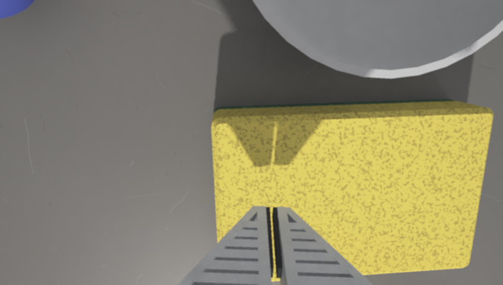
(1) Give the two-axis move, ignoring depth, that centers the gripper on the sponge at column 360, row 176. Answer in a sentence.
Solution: Correction is 3.7 cm to the right and 0.4 cm up.
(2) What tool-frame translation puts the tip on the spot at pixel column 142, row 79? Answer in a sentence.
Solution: Go 5.5 cm to the left, 3.4 cm up and 4.6 cm forward.
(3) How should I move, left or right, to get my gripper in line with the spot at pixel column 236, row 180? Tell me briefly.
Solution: My answer: left.
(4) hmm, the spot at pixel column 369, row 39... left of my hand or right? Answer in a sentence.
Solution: That's right.
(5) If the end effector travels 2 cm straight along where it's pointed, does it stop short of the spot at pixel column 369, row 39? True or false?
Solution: True.
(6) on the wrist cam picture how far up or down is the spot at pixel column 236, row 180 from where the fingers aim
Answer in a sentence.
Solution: Nudge it 0.4 cm up.
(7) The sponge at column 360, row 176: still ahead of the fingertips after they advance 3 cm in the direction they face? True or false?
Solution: False.
